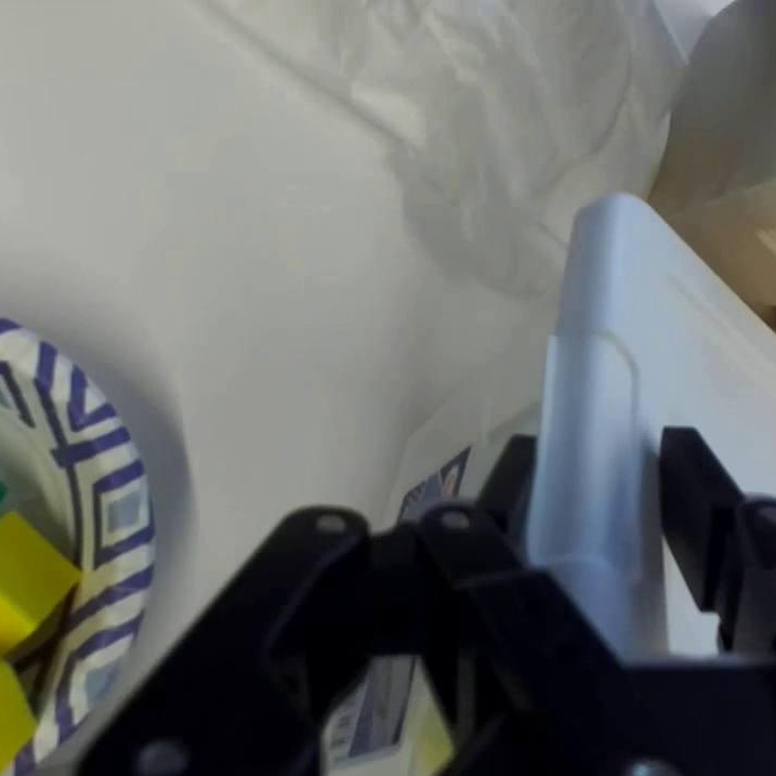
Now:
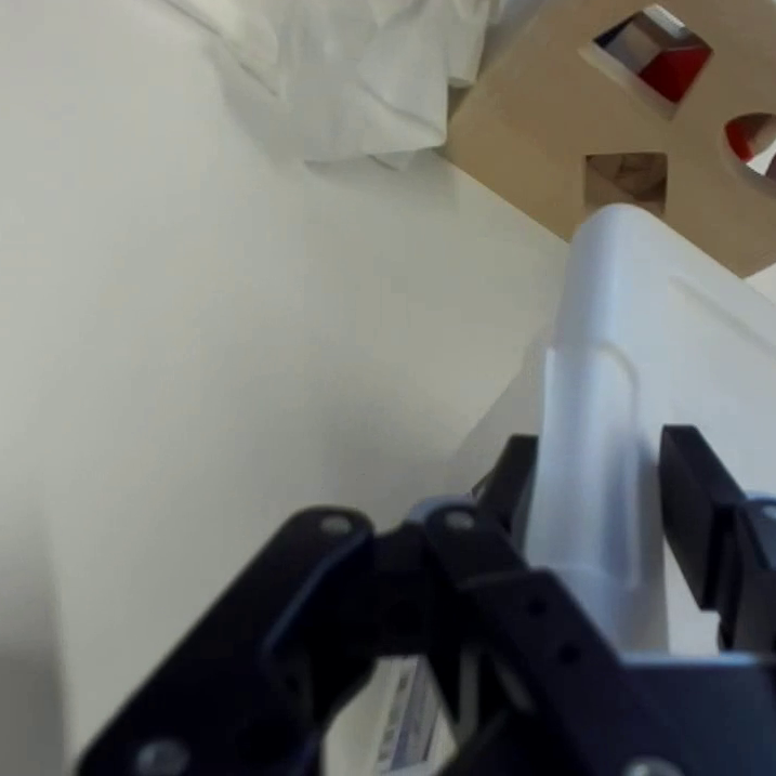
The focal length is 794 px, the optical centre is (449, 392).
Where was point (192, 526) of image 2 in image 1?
hidden
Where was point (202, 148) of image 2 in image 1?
[386, 272]
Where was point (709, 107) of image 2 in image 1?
out of view
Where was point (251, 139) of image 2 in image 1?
[428, 257]
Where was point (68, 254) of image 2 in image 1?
[273, 389]
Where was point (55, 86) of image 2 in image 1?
[261, 220]
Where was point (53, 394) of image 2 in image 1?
[262, 518]
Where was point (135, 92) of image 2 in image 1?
[329, 219]
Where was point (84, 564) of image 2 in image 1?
hidden
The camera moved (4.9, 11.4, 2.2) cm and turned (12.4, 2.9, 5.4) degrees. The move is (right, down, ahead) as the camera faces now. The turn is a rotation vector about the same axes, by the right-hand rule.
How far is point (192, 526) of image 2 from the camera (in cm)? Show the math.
Match in image 1: hidden, so can't triangulate
Estimated depth ≈ 25.8 cm
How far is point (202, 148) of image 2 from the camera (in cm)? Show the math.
Match in image 1: (386, 272)
Lens distortion: small
Corrected for the turn = (386, 272) rotated by (-12.4, -2.9, -5.4) degrees = (343, 453)
Disparity in y = 453 − 148 = 305 px
Pixels from centre = 453 − 392 = 61 px
Depth = (focal length × move down − pixels from centre × move ahead) / disparity = (794 × 11.4 − 61 × 2.2) / 305 = (9051.6 − 134.2) / 305 = 8917.4 / 305 = 29.2 cm
